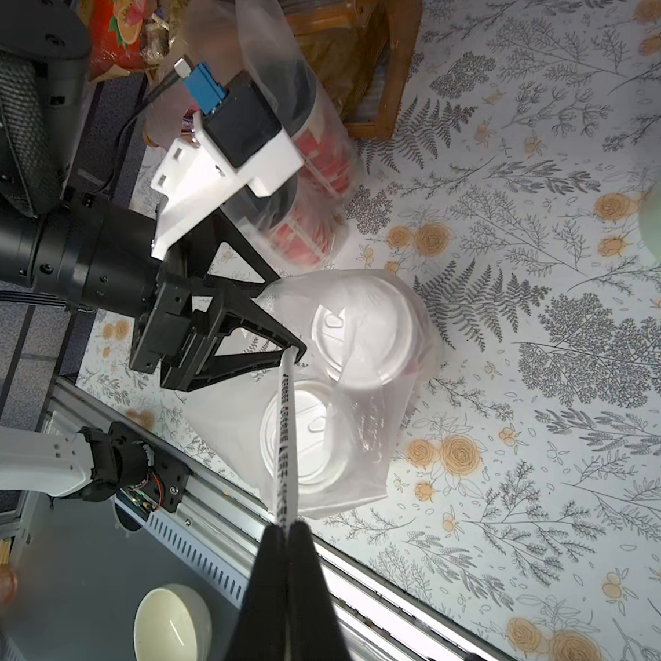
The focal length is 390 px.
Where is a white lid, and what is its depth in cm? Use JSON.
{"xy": [378, 305], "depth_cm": 31.7}
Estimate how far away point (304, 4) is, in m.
0.45
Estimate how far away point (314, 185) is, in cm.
50.7
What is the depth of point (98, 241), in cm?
20.4
